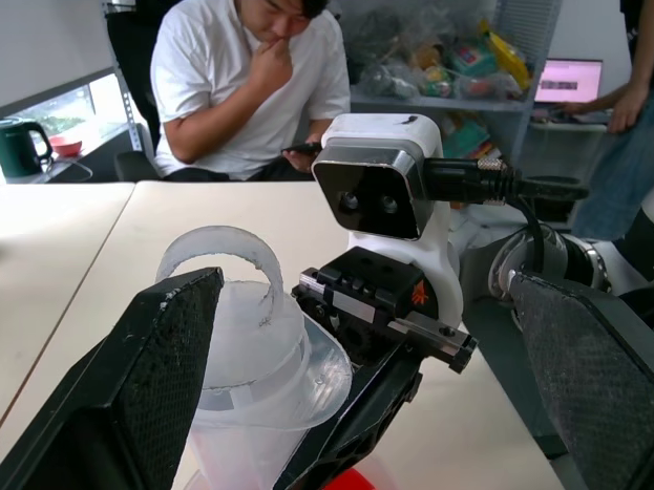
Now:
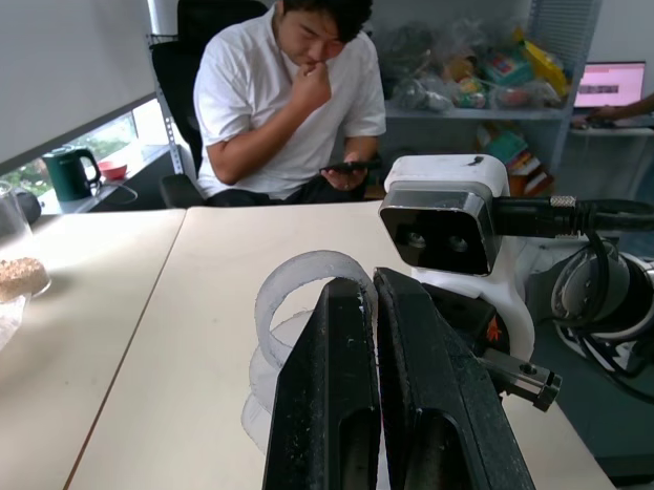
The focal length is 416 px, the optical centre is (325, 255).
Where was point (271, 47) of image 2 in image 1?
[232, 22]
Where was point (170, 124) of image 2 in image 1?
[128, 100]
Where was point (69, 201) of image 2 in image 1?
[17, 177]
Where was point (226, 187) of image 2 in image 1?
[184, 165]
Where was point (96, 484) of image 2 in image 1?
hidden
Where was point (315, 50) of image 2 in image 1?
[279, 26]
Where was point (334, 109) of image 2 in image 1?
[297, 90]
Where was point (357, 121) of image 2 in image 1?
[321, 103]
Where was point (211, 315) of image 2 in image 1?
hidden
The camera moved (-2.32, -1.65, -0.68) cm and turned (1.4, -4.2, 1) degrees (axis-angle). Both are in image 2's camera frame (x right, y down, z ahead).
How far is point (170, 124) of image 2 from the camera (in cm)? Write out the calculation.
Match in image 1: (128, 100)
Lens distortion: small
Corrected for the turn = (128, 100) rotated by (-1.4, 4.2, -1) degrees = (163, 119)
Disparity in x = 163 - 170 = -7 px, too small to triangulate
Depth ≈ 143.5 cm
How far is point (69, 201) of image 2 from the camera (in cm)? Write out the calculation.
Match in image 1: (17, 177)
Lens distortion: small
Corrected for the turn = (17, 177) rotated by (-1.4, 4.2, -1) degrees = (62, 196)
Disparity in x = 62 - 69 = -7 px, too small to triangulate
Depth ≈ 135.3 cm
